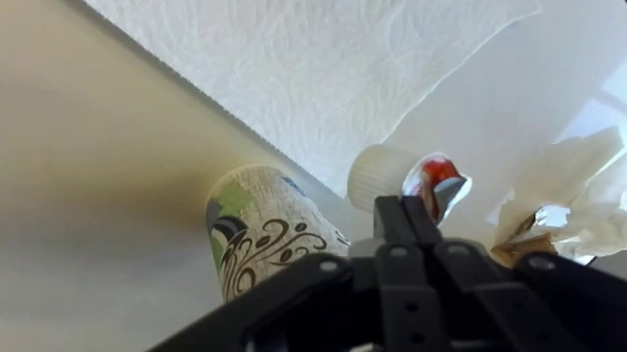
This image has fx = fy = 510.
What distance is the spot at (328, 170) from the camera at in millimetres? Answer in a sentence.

I'd say 333 mm.

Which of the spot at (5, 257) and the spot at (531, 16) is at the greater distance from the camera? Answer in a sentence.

The spot at (531, 16) is more distant.

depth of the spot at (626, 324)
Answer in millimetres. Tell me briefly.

104 mm or so.

